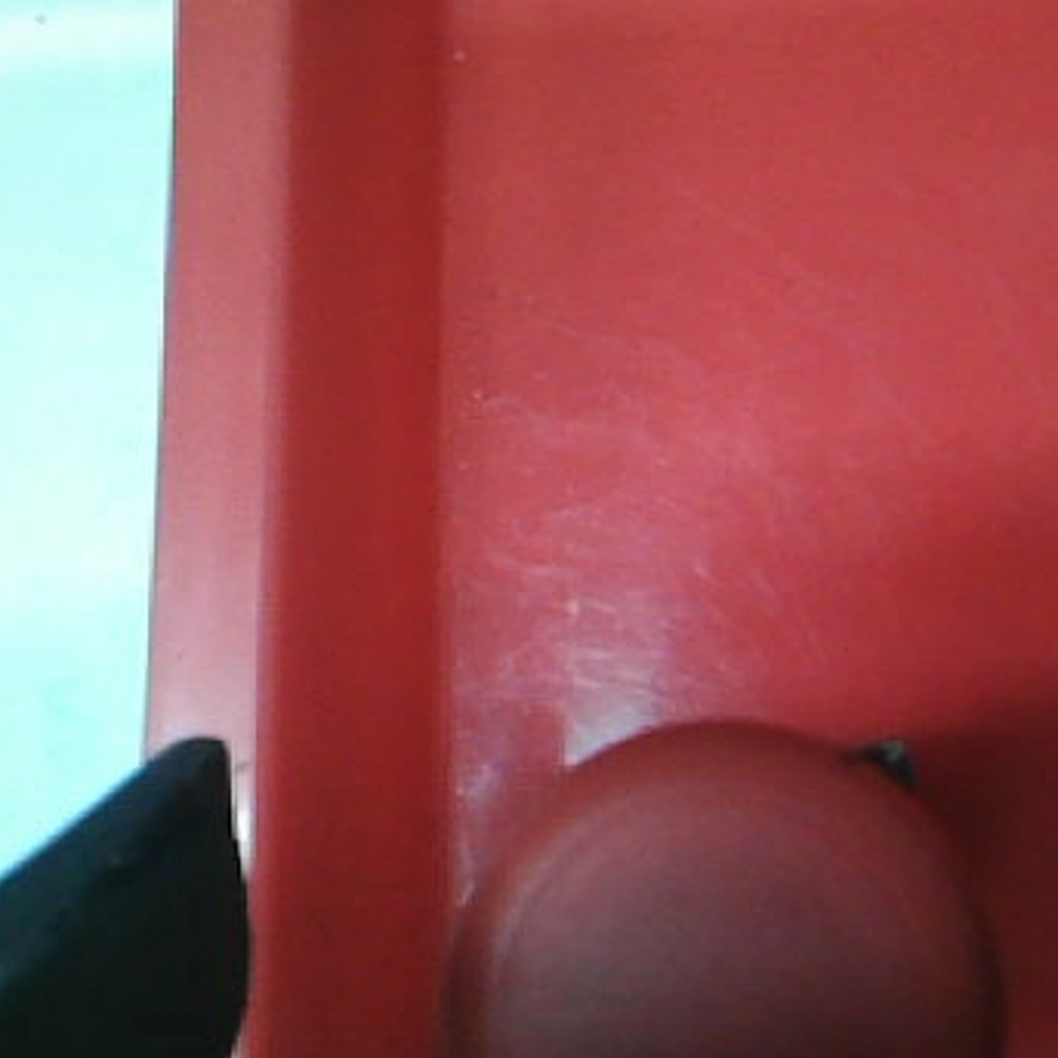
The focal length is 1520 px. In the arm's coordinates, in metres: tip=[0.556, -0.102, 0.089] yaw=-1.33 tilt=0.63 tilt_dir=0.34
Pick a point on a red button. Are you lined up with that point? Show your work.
Red button: pixel (726, 960)
Spot straight below the gripper: (729, 849)
Gap right in the picture ≈ 0.001 m
Gap up in the picture ≈ -0.008 m
Picture right, in the arm's axes = (cos(yaw), sin(yaw)) = (cos(-1.33), sin(-1.33)) = (0.238, -0.971)
Picture up, in the arm's axes = (-sin(yaw), cos(yaw)) = (0.971, 0.238)
Move = gap right × picture right + gap up × picture up = 0.001 × (0.238, -0.971) + (-0.008) × (0.971, 0.238) = (-0.008, -0.003) m
New position = tip + move = (0.556, -0.102) + (-0.008, -0.003) = (0.548, -0.105) m
Length of the move = √((-0.008)² + (-0.003)²) = 0.009 m
Lined up (within 0.02 m)? 0.009 < 0.02, so yes
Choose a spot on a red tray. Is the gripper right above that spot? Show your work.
Red tray: pixel (1007, 285)
Spot straight below the gripper: (729, 849)
Gap right in the picture ≈ 0.033 m
Gap up in the picture ≈ 0.066 m
Picture right, in the arm's axes = (cos(yaw), sin(yaw)) = (cos(-1.33), sin(-1.33)) = (0.238, -0.971)
Picture up, in the arm's axes = (-sin(yaw), cos(yaw)) = (0.971, 0.238)
Move = gap right × picture right + gap up × picture up = 0.033 × (0.238, -0.971) + 0.066 × (0.971, 0.238) = (0.072, -0.016) m
New position = tip + move = (0.556, -0.102) + (0.072, -0.016) = (0.628, -0.118) m
Length of the move = √(0.072² + (-0.016)²) = 0.074 m
Lined up (within 0.02 m)? 0.074 ≥ 0.02, so no
